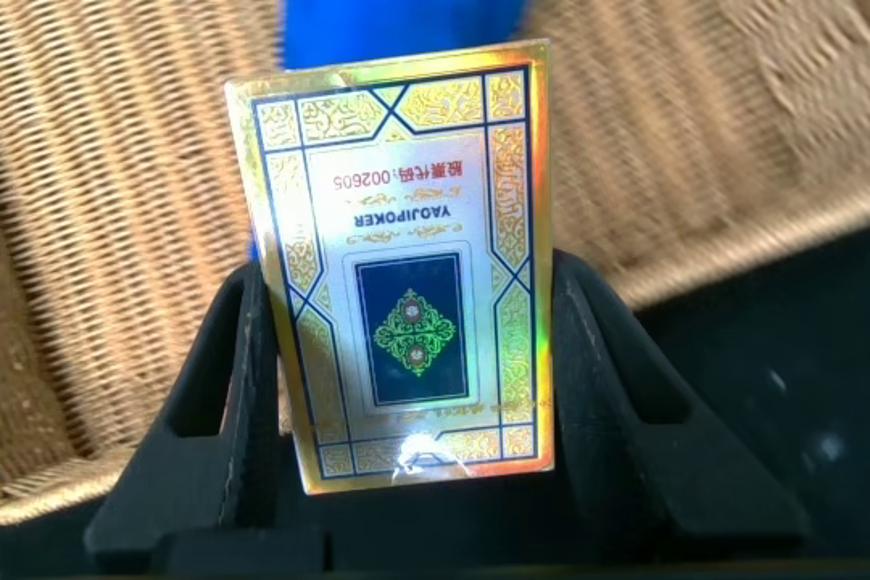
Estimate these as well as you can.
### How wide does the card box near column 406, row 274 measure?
57 mm

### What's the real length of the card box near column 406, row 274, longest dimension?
91 mm

